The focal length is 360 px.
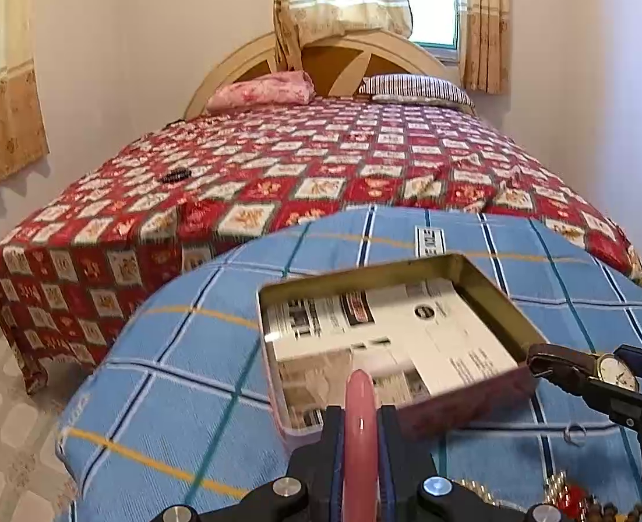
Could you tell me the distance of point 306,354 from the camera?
289 millimetres

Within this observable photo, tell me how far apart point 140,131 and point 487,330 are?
2.92m

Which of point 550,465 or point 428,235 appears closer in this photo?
point 550,465

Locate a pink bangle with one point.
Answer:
(360, 467)

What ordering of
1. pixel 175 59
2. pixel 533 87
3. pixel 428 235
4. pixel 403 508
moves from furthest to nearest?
pixel 175 59 > pixel 533 87 > pixel 428 235 > pixel 403 508

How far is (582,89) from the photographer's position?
1.62 meters

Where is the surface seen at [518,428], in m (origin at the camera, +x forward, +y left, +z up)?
(0.209, -0.142, -0.117)

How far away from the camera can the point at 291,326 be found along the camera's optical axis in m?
0.31

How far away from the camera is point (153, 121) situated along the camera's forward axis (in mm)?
2422

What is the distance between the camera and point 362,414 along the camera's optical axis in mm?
102

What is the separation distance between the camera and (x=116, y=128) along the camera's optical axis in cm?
222.2

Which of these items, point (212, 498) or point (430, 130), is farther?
point (430, 130)

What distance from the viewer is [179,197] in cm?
68.0

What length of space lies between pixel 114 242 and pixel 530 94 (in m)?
2.49

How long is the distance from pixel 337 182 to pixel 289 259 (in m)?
0.28

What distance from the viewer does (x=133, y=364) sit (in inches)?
10.86

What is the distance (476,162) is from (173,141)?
1.16m

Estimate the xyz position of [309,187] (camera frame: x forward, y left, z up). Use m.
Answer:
(0.626, 0.022, 0.130)
